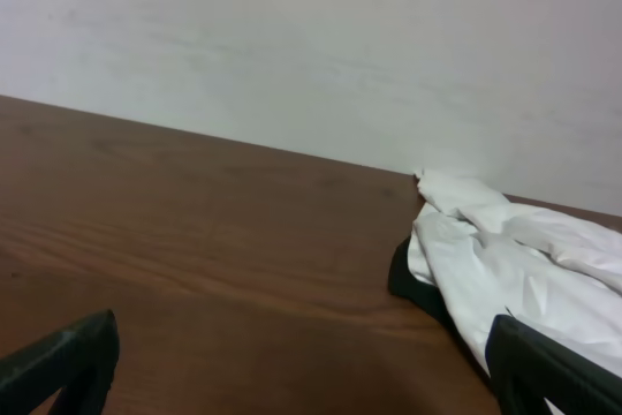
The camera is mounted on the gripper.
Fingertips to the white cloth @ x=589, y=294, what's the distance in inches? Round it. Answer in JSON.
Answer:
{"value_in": 12}
